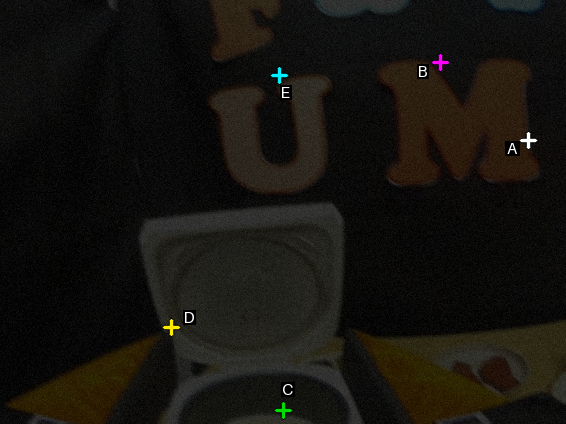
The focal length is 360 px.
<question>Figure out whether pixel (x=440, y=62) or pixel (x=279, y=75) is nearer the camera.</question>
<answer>pixel (x=440, y=62)</answer>
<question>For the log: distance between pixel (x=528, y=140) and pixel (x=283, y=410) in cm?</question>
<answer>75.3cm</answer>
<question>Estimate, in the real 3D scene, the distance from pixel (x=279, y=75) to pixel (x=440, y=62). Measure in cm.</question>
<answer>37.9cm</answer>
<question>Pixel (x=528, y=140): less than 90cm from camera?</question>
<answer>yes</answer>
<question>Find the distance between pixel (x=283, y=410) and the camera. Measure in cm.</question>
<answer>47.3cm</answer>
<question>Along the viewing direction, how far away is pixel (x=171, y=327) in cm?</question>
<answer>42.9cm</answer>
